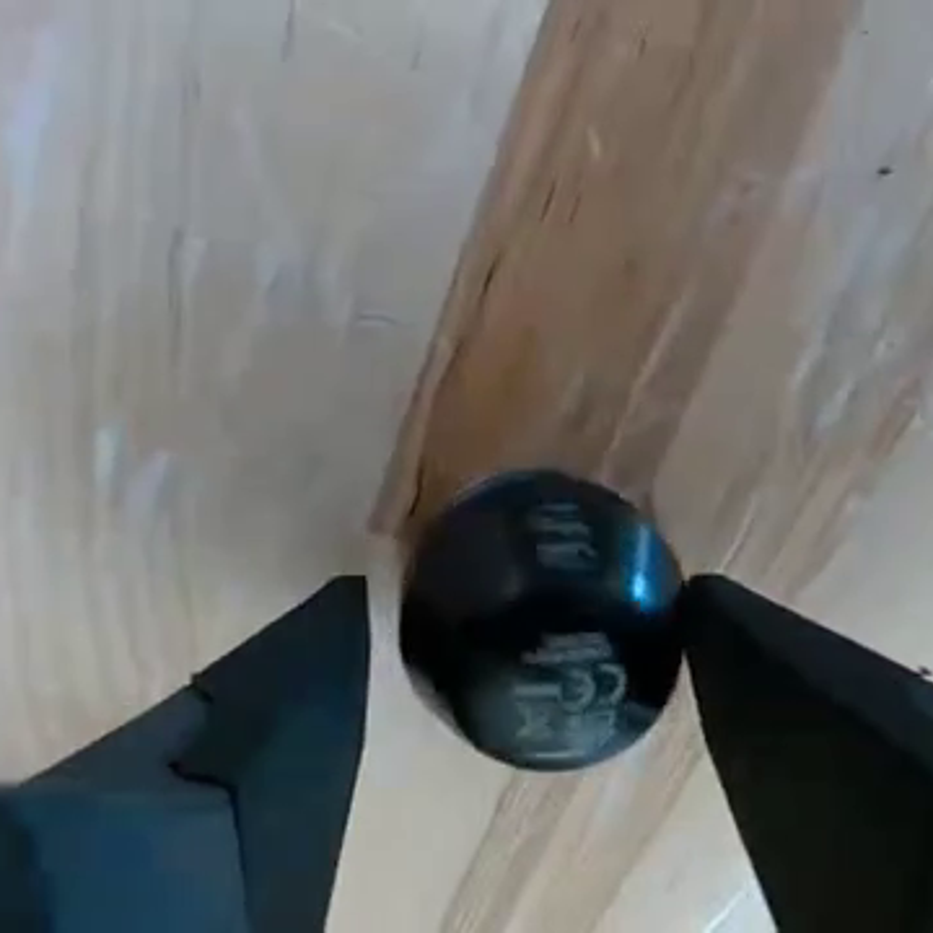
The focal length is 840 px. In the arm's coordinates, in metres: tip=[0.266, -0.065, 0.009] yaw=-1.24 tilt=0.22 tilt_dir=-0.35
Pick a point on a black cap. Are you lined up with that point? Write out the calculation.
Black cap: pixel (542, 623)
Where the gripper would land: (537, 619)
Gap right in the picture ~ -0.003 m
Gap up in the picture ~ 0.005 m
Picture right, in the arm's axes = (cos(yaw), sin(yaw)) = (cos(-1.24), sin(-1.24)) = (0.325, -0.946)
Picture up, in the arm's axes = (-sin(yaw), cos(yaw)) = (0.946, 0.325)
Move = gap right * picture right + gap up * picture up = -0.003 * (0.325, -0.946) + 0.005 * (0.946, 0.325) = (0.004, 0.004) m
Goal = tip + move = (0.266, -0.065) + (0.004, 0.004) = (0.270, -0.061) m
Length of the move = sqrt(0.004**2 + 0.004**2) = 0.006 m
Lined up (within 0.02 m)? 0.006 < 0.02, so yes
